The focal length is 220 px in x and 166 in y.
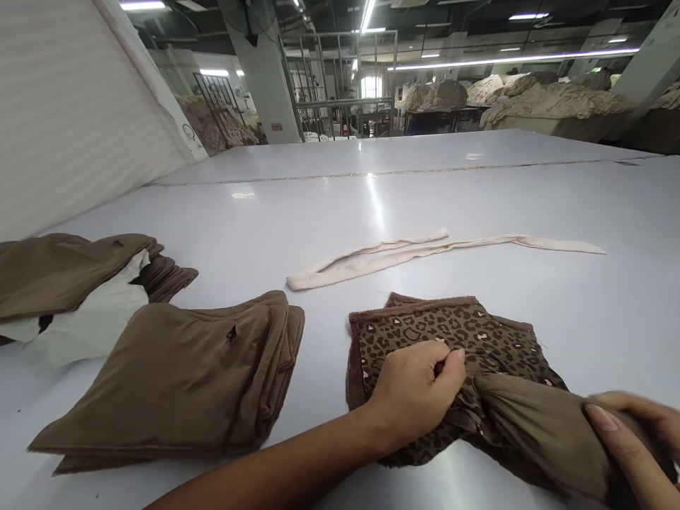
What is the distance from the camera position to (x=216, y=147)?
366.5 cm

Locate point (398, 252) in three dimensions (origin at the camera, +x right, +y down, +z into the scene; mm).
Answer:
(131, -8, 484)

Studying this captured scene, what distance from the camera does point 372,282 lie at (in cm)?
181.2

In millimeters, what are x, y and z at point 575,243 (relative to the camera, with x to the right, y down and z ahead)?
(526, -34, 465)

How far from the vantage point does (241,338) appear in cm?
29.3

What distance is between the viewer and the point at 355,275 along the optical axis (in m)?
0.449

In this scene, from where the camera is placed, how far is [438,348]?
0.694 ft

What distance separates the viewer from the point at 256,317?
307 mm

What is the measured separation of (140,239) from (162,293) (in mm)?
138

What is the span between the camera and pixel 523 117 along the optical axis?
3090 millimetres

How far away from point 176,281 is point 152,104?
1405 mm

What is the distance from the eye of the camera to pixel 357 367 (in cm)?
28.6

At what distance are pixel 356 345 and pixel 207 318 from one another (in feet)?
0.778

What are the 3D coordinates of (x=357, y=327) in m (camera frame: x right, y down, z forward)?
(0.027, 0.142, 0.328)

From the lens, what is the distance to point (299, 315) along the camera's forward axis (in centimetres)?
36.1

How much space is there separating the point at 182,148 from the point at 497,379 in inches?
77.71
